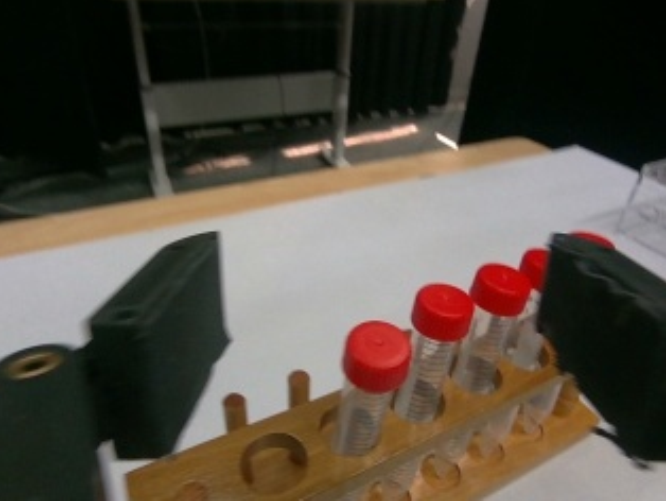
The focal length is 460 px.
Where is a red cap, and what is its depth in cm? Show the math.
Location: (378, 347)
Edge pixels: (377, 321), (377, 391)
Span in the image = 391 − 321 = 70 px
Physical span ≈ 2.1 cm
Distance from the camera = focal length × physical span ÷ span in the image = 460 × 2.1 ÷ 70 = 13.8 cm
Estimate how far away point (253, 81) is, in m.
1.715
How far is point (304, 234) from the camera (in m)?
0.433
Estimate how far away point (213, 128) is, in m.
2.273
